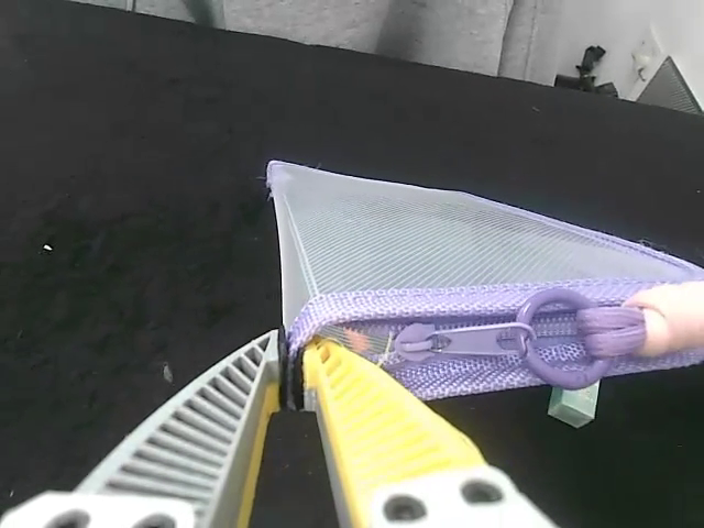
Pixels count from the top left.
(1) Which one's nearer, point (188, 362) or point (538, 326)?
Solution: point (538, 326)
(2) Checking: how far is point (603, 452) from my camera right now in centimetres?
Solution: 25
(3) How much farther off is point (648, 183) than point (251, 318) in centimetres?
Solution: 10
